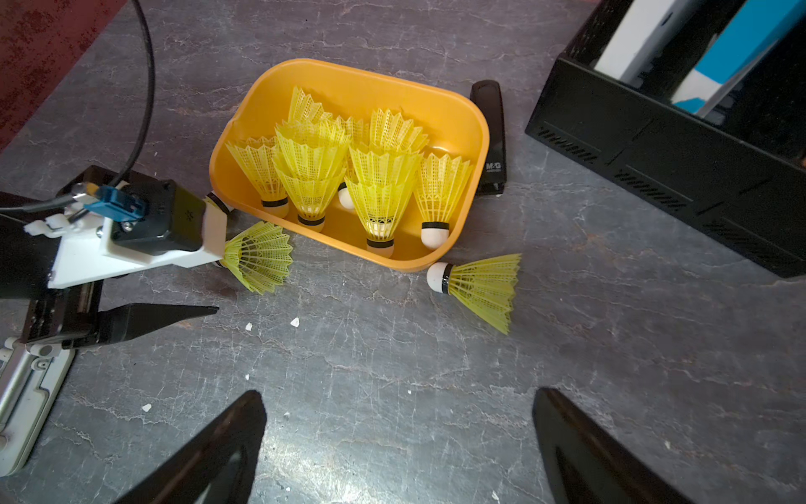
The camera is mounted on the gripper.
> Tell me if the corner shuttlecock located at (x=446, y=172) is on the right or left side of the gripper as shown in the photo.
right
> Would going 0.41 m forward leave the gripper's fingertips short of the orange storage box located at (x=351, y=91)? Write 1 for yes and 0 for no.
0
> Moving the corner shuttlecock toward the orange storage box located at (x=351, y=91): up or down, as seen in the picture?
up
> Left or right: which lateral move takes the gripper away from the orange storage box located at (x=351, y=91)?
right
